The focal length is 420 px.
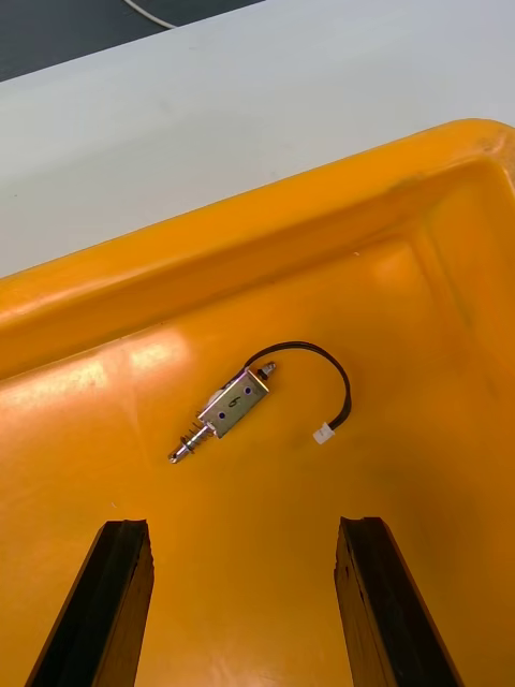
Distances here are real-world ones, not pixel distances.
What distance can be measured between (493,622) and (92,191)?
274 mm

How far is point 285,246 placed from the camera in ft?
0.51

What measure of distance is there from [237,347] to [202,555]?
95mm

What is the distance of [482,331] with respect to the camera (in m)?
0.18

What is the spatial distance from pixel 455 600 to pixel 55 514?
0.611 ft

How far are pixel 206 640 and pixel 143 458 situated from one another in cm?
8.5

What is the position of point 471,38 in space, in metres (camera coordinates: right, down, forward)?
(0.117, -0.154, 0.217)

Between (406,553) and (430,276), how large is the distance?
5.11 inches

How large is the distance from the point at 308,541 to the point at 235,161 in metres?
0.18

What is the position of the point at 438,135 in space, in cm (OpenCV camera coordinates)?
(6.3, -6.5, 13.8)

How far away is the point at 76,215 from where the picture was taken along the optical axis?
200 millimetres

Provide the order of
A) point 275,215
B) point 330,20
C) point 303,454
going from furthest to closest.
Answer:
point 330,20 → point 303,454 → point 275,215

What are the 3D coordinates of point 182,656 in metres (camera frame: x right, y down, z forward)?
(-0.028, 0.143, 0.184)

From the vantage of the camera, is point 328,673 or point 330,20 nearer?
point 328,673

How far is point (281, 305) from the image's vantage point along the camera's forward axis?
20.1 centimetres

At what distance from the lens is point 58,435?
19.0 cm

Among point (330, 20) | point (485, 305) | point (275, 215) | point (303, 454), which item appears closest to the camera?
point (275, 215)

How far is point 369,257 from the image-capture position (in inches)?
8.05

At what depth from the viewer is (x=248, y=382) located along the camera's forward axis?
182mm

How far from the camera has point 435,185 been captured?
14.9 cm

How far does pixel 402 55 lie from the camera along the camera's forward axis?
215 millimetres

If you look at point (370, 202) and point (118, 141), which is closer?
point (370, 202)
